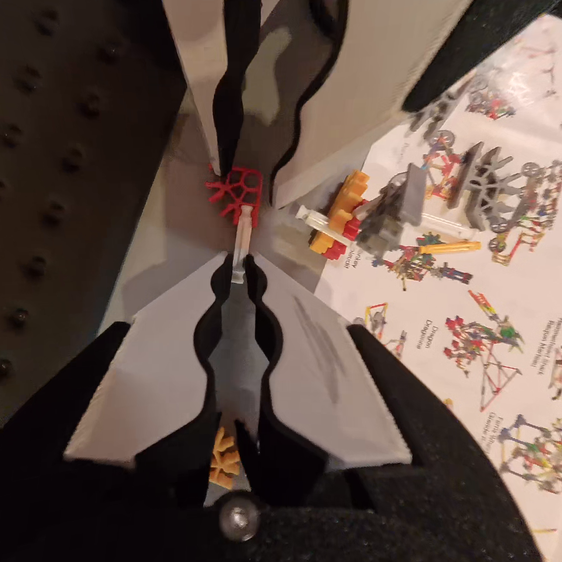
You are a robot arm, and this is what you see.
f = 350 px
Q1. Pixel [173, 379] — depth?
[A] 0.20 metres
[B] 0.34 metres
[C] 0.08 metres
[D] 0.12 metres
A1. [C] 0.08 metres

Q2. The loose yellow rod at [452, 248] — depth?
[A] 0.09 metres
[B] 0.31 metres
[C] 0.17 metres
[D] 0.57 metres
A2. [C] 0.17 metres

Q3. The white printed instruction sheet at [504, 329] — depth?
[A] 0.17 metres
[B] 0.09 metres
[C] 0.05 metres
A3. [A] 0.17 metres

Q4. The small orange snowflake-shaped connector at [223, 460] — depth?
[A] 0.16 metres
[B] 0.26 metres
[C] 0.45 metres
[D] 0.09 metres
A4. [A] 0.16 metres

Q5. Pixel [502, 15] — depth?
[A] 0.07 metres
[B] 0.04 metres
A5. [A] 0.07 metres

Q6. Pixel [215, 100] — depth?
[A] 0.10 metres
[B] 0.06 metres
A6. [A] 0.10 metres

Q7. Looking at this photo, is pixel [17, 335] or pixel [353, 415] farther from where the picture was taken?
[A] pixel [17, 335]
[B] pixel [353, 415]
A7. [A] pixel [17, 335]

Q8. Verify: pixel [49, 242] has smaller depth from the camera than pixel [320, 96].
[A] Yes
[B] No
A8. [B] No

